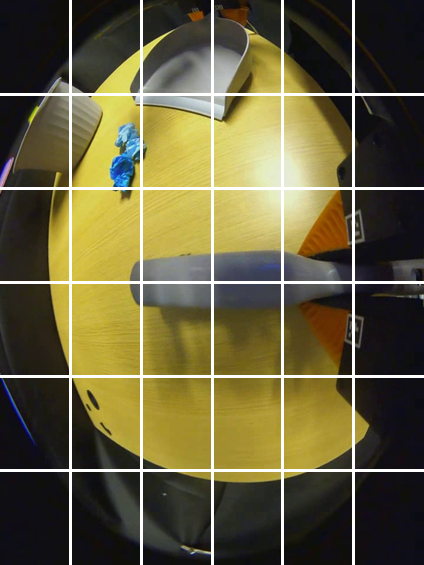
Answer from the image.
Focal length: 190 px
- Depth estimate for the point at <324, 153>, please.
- 11.3 cm
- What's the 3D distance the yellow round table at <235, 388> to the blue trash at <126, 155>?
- 28.7 cm
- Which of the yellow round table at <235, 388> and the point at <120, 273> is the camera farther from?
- the point at <120, 273>
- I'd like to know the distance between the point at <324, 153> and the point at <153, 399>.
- 34.4 cm
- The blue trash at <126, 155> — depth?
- 16.4 cm
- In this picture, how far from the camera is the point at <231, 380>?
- 15.9 cm
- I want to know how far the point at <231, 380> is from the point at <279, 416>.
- 7.5 cm
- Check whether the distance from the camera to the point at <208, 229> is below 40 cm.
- yes
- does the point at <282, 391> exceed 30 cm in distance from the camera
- no
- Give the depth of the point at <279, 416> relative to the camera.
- 14.5 cm
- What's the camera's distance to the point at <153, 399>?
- 19.5 cm
